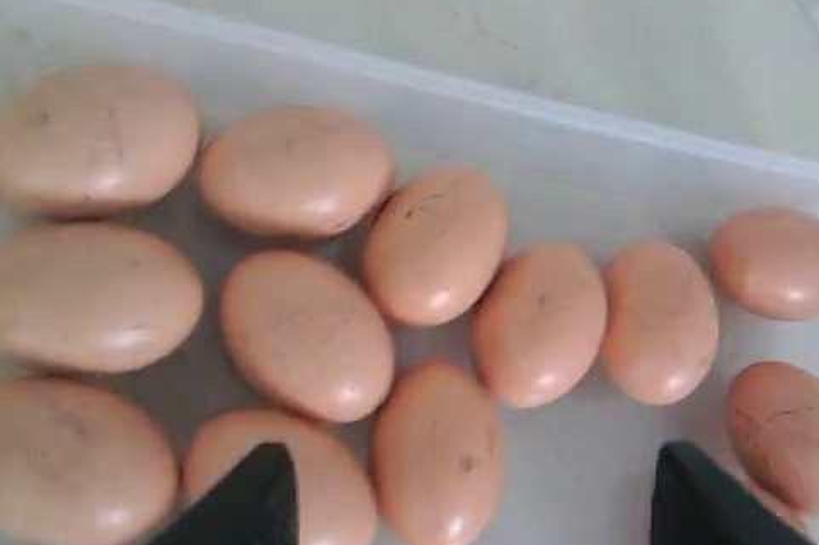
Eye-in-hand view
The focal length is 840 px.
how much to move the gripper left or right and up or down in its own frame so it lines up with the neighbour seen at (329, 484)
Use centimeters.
Left 4.0 cm and down 5.7 cm
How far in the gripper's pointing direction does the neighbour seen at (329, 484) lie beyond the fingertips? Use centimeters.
~8.8 cm
